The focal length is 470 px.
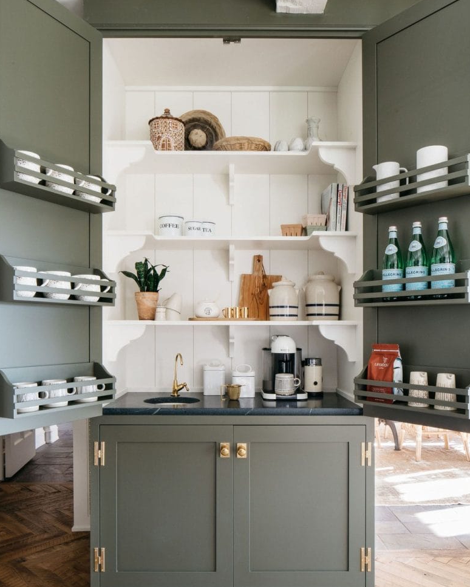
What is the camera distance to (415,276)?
5.69 feet

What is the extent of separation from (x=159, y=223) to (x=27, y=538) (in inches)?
82.5

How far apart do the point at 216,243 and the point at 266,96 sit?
3.15ft

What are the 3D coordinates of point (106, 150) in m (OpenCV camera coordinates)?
(-0.63, -0.70, 2.33)

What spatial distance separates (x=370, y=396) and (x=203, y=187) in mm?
1517

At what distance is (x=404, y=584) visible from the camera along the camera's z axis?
2349 mm

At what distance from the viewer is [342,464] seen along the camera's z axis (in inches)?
83.0

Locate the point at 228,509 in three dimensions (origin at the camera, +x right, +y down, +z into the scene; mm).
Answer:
(-28, 955, 2099)

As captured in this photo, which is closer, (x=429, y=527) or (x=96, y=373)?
(x=96, y=373)

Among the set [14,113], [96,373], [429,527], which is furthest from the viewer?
[429,527]

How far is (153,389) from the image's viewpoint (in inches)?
106

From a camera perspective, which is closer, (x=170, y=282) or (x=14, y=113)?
(x=14, y=113)

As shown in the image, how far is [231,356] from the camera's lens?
2.67 meters

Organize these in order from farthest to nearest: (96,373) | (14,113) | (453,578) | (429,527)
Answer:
(429,527)
(453,578)
(96,373)
(14,113)

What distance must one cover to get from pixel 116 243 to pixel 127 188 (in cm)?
52

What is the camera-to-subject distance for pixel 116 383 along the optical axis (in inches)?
96.9

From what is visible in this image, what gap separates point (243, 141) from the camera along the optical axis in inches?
96.1

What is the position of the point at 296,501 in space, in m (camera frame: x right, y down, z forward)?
(0.27, 0.92, 2.10)

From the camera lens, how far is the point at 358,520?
209cm

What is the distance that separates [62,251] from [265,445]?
1.21 metres

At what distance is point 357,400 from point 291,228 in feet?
3.25

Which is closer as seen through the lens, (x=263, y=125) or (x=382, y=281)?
(x=382, y=281)

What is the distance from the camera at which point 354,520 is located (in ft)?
6.85
